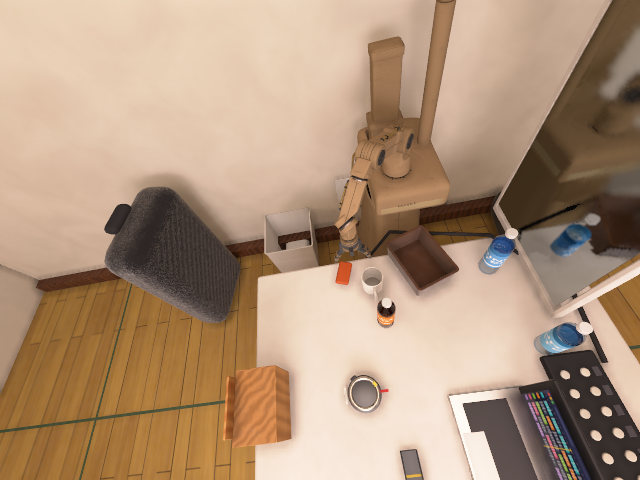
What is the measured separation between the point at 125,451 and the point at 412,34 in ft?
8.365

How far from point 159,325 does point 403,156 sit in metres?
1.969

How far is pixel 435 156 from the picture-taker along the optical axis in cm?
114.3

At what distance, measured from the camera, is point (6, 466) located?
1741 millimetres

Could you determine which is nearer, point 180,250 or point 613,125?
point 613,125

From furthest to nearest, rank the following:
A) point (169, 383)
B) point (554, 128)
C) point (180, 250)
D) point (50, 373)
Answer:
point (50, 373)
point (169, 383)
point (180, 250)
point (554, 128)

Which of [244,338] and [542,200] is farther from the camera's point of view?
[244,338]

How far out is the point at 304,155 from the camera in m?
1.558

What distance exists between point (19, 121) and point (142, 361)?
148.9 cm

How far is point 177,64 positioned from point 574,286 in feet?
5.080

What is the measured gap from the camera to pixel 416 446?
86.9cm

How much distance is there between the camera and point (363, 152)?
822mm

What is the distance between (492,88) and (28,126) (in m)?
2.077

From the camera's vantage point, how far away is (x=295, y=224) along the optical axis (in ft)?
6.771

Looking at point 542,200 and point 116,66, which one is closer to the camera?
point 542,200

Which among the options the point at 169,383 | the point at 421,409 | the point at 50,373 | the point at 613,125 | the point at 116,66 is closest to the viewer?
the point at 613,125

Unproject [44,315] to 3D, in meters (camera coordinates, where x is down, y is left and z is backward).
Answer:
(0.589, 2.148, -2.265)

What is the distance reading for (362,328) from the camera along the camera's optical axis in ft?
3.522

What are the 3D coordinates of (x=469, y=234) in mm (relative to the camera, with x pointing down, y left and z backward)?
(-22, -607, -1179)

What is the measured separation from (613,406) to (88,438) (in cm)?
250.4

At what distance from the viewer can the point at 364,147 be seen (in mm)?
821

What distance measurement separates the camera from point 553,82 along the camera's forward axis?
134.6 centimetres

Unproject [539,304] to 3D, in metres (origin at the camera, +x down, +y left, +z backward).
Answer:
(0.225, -0.764, -1.012)
